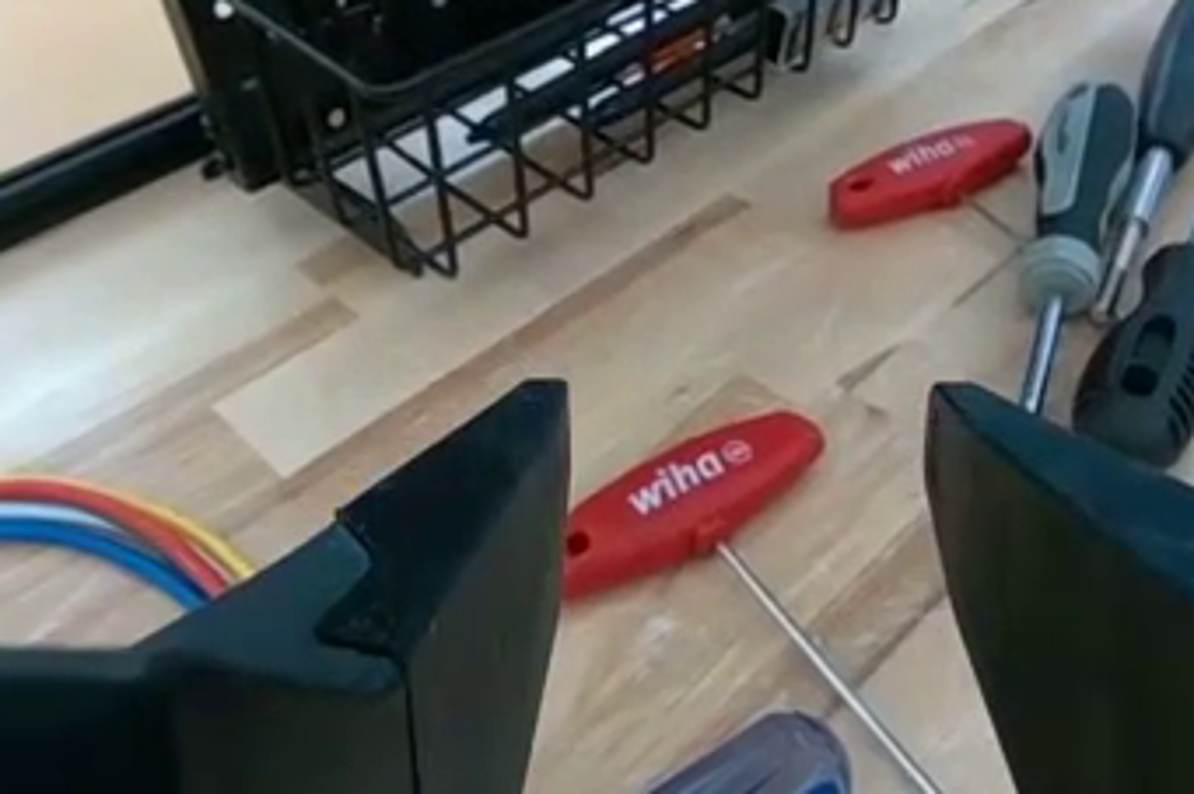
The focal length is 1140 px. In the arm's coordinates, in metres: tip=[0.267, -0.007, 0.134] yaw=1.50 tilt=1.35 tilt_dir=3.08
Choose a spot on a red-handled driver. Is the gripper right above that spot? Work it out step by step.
Red-handled driver: pixel (684, 498)
Where the gripper would land: below the image
Gap right in the image ≈ -0.006 m
Gap up in the image ≈ 0.109 m
Image right, in the arm's axes = (cos(yaw), sin(yaw)) = (cos(1.50), sin(1.50)) = (0.071, 0.997)
Image up, in the arm's axes = (-sin(yaw), cos(yaw)) = (-0.997, 0.071)
Move = gap right × image right + gap up × image up = -0.006 × (0.071, 0.997) + 0.109 × (-0.997, 0.071) = (-0.109, 0.002) m
New position = tip + move = (0.267, -0.007) + (-0.109, 0.002) = (0.158, -0.005) m
Distance to move = √((-0.109)² + 0.002²) = 0.109 m
Lined up (within 0.02 m)? 0.109 ≥ 0.02, so no
